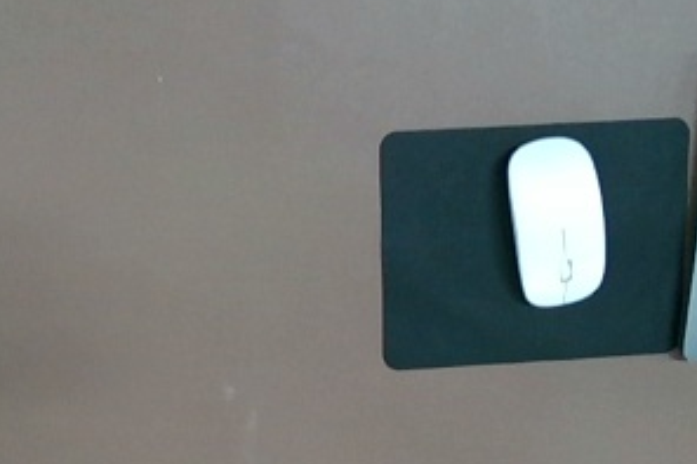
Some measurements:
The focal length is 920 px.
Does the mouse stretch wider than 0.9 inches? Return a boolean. true
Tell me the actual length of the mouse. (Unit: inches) 4.4 inches
